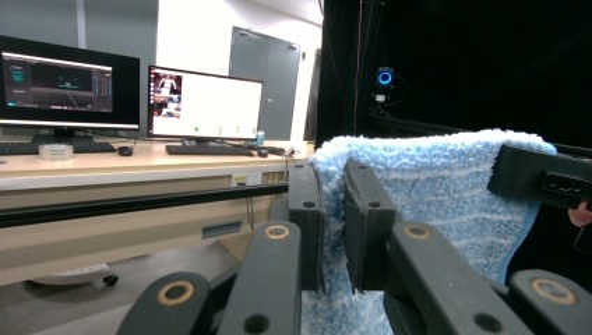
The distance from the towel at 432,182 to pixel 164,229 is 142.8 cm.
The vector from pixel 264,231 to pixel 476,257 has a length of 14.9 cm.
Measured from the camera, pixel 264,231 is 7.3 cm away.
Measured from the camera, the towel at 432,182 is 13.8 cm away.
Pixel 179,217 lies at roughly 140.3 cm from the camera.
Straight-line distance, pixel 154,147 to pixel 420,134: 128.6 cm.
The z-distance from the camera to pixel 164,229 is 137.2 cm.
